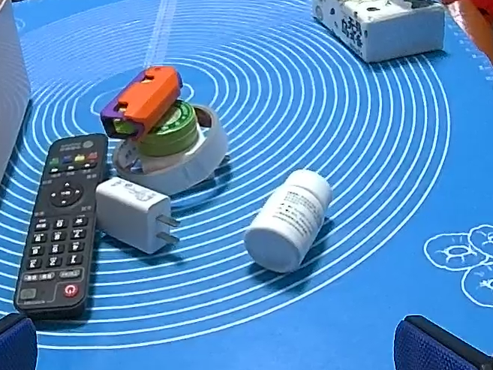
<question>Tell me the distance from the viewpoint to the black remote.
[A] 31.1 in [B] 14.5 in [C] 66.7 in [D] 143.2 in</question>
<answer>B</answer>
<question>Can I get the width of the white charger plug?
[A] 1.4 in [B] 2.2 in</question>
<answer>B</answer>
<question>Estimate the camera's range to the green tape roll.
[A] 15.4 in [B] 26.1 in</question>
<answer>A</answer>
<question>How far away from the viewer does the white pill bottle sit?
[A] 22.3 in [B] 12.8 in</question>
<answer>B</answer>
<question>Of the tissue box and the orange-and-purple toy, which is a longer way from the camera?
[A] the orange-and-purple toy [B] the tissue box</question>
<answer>B</answer>
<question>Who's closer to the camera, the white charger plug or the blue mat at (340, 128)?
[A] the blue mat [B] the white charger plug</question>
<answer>B</answer>
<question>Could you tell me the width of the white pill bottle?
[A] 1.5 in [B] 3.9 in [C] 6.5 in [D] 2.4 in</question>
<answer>A</answer>
